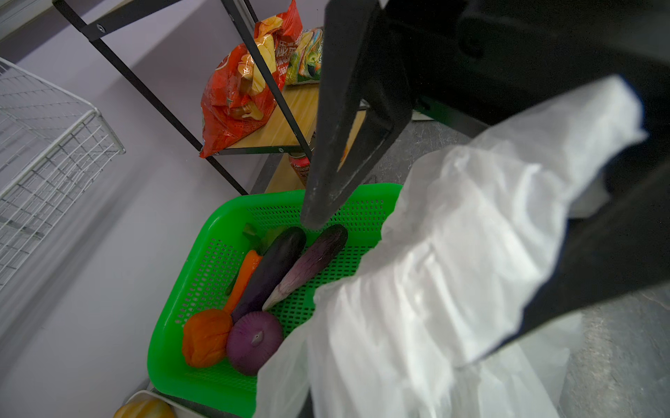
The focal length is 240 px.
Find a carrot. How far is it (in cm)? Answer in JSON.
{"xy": [252, 258], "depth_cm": 40.6}
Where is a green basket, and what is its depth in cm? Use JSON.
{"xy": [215, 386], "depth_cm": 26.9}
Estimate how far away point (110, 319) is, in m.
0.367
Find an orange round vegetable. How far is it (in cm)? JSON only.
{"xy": [208, 327], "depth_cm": 31.8}
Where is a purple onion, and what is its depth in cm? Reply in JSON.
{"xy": [257, 335], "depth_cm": 31.1}
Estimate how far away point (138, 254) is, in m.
0.399
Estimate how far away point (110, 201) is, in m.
0.366
